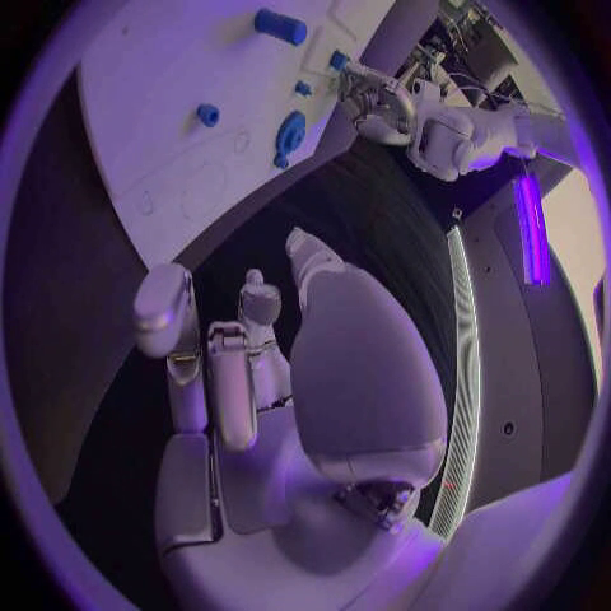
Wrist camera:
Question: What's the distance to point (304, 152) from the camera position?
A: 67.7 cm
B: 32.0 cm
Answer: B

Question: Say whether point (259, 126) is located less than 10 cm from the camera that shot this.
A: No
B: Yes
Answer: A

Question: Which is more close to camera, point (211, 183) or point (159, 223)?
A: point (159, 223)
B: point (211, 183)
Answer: A

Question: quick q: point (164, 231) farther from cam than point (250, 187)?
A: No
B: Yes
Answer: A

